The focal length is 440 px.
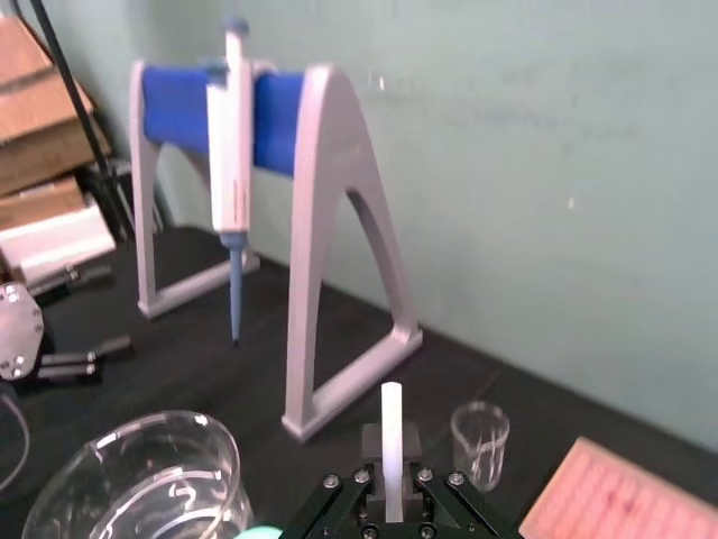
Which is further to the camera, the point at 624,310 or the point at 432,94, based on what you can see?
the point at 432,94

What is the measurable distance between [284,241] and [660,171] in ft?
2.648

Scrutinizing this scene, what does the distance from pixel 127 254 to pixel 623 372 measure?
771 mm

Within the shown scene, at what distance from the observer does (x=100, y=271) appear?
14.32 inches

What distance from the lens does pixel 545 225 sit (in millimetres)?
623

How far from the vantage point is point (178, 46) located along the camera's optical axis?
1054mm

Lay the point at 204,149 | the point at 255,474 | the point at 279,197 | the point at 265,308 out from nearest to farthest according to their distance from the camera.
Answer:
the point at 255,474 < the point at 204,149 < the point at 265,308 < the point at 279,197

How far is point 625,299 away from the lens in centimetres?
59.3

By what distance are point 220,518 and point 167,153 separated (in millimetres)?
1451

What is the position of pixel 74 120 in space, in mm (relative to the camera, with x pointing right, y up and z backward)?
(-965, 521, -1462)

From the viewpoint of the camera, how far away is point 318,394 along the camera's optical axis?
0.390 metres

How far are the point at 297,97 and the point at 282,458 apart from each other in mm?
276

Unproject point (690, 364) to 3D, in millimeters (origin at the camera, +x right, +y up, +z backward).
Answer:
(428, -115, -572)

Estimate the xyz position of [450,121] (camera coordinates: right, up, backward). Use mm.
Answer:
(128, 229, -651)

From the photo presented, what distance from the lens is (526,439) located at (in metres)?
0.353

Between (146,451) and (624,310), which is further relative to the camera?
(624,310)

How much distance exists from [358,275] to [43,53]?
129.6 cm

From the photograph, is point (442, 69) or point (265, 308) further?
point (442, 69)

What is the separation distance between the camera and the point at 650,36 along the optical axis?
45.3 centimetres

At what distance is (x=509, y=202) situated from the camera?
0.644 m

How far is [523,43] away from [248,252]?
17.63 inches

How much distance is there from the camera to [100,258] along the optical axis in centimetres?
67.8

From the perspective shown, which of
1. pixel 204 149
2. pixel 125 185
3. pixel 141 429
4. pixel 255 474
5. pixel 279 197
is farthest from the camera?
pixel 125 185
